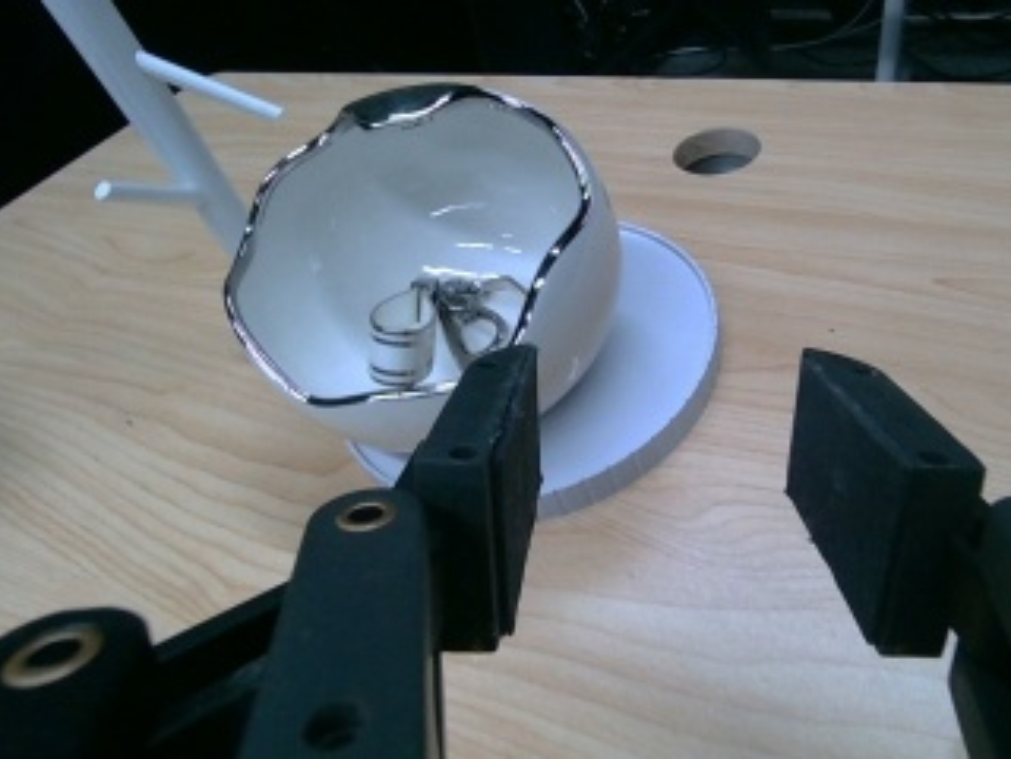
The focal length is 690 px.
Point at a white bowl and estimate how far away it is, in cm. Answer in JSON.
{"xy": [443, 197], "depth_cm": 29.1}
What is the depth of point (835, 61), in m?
1.671
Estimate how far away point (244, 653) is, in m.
0.065
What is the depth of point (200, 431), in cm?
32.1
